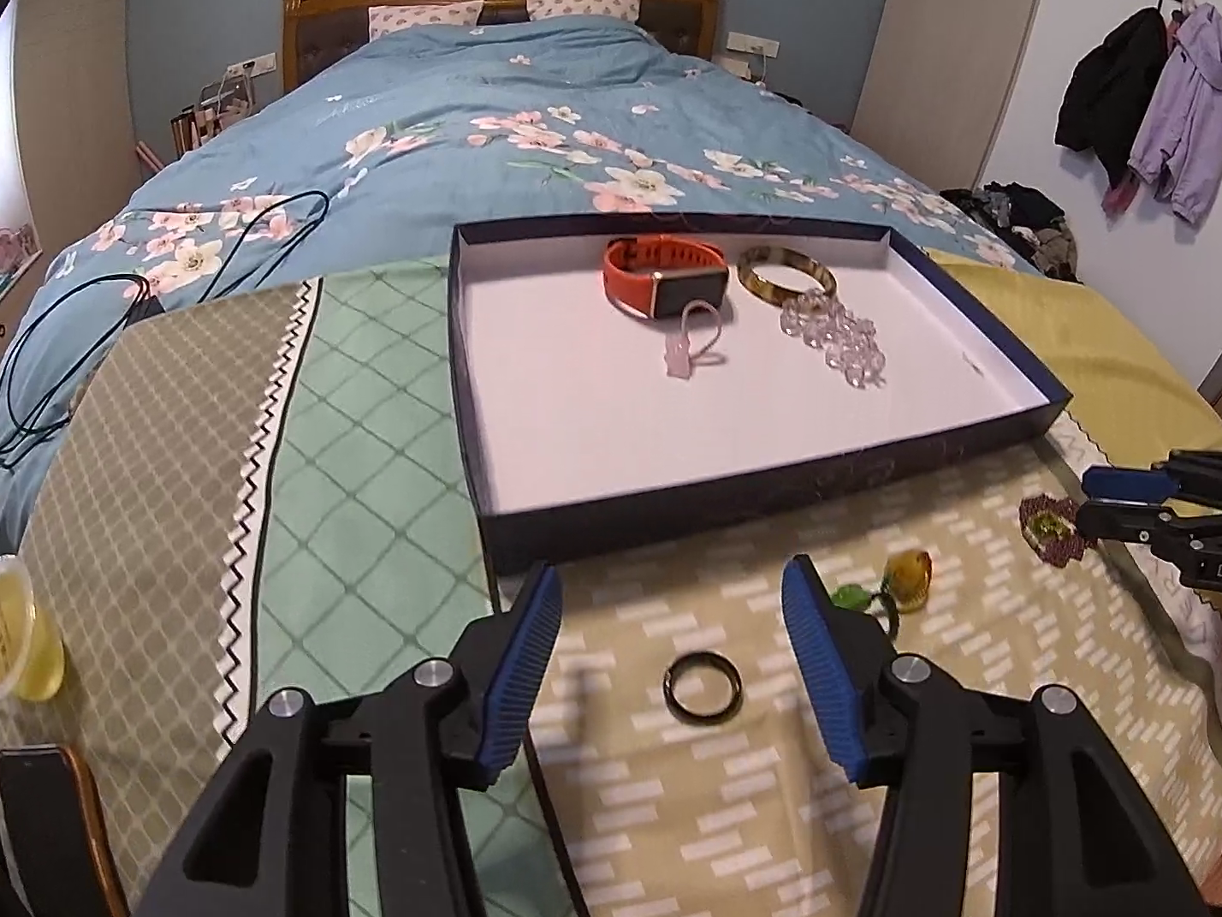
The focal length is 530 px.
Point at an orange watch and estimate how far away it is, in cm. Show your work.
Pixel: (643, 287)
Edges: (602, 276), (728, 276)
Span in the image = 728 − 602 = 126 px
Actual span ≈ 6.3 cm
Depth = focal length × actual span / span in the image = 530 × 6.3 / 126 = 26.5 cm
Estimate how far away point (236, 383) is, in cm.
18.7
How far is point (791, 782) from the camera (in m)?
0.12
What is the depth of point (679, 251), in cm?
28.9
